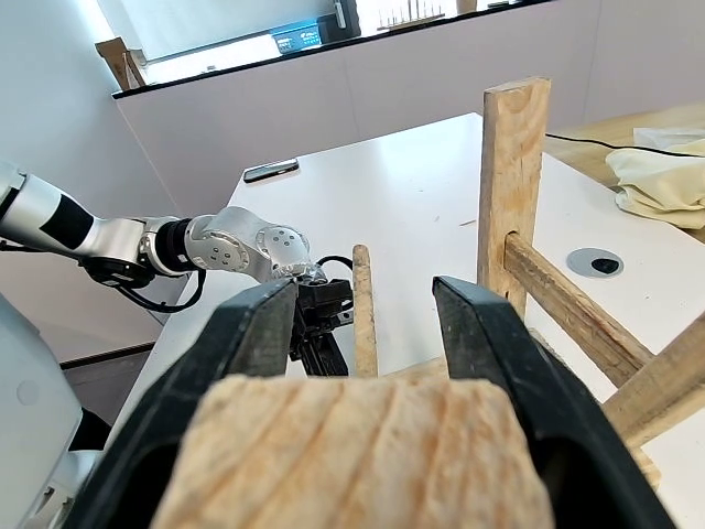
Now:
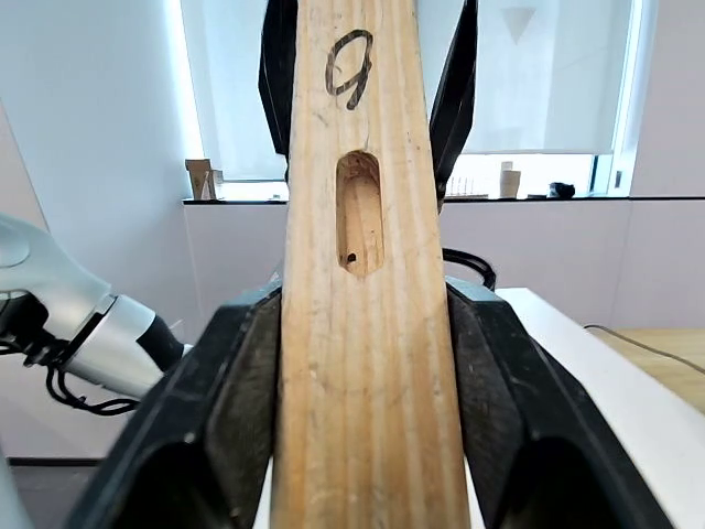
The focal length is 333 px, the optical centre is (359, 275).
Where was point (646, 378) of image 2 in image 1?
[563, 166]
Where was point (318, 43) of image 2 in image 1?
out of view
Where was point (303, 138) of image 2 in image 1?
out of view
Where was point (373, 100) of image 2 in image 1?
out of view
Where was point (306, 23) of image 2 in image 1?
out of view
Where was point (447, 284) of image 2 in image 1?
on the gripper
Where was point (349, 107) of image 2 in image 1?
out of view
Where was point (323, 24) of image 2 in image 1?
out of view
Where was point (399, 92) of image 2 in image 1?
out of view
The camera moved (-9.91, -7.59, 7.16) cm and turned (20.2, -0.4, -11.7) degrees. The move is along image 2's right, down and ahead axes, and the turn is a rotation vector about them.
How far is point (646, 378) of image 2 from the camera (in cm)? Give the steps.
Same point in image 1: (563, 166)
Lens distortion: small
Corrected for the turn = (563, 166) rotated by (-20.2, 0.4, 11.7) degrees = (566, 328)
Parallax in x = 566 - 646 = -80 px
Pixels from centre = 566 - 359 = 207 px
Depth = (focal length × move right - pixels from centre × move ahead) / parallax = (333 × (-9.91) - 207 × 7.16) / (-80) = (-3300.03 - 1482.12) / (-80) = -4782.15 / (-80) = 59.8 cm
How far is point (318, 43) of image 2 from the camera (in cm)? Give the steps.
Same point in image 1: out of view, so can't triangulate
Depth by eye ≈ 10.4 cm
